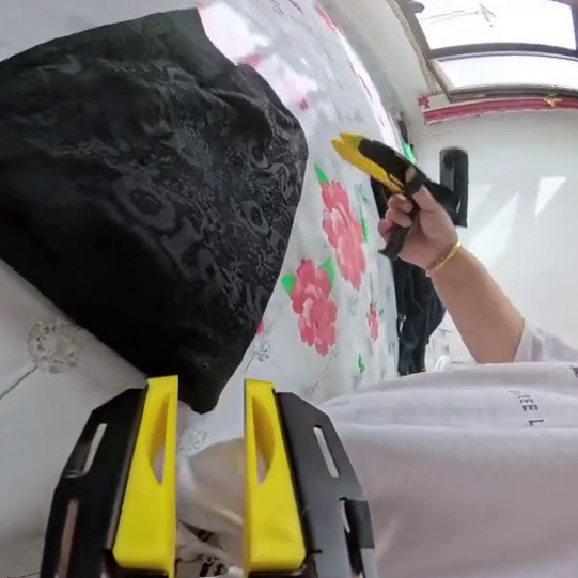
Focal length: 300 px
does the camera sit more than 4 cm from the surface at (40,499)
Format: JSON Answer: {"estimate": true}
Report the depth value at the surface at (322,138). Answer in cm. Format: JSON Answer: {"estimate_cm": 52.9}
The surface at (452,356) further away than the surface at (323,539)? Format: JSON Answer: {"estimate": true}
